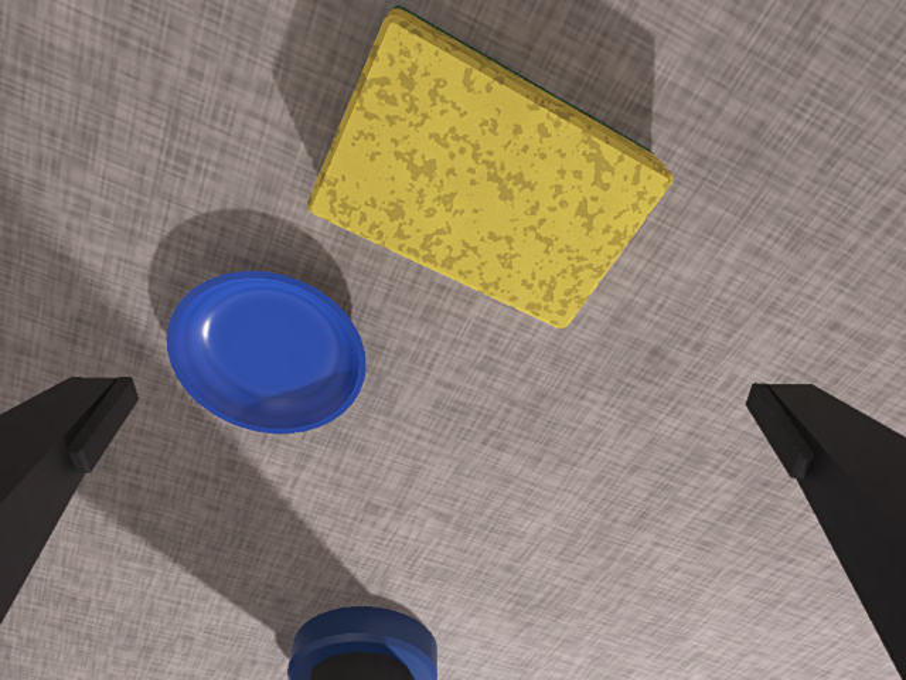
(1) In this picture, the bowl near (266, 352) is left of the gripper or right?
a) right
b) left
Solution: b) left
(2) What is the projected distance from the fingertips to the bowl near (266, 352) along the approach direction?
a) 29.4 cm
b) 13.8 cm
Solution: b) 13.8 cm
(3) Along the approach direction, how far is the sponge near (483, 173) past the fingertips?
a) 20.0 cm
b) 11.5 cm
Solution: b) 11.5 cm
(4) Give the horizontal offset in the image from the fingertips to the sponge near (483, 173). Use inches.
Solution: right: 0.5 in
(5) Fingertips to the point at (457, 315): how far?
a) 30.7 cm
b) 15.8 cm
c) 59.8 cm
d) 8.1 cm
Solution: b) 15.8 cm
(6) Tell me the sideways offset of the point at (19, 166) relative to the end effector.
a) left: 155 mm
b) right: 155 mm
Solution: a) left: 155 mm
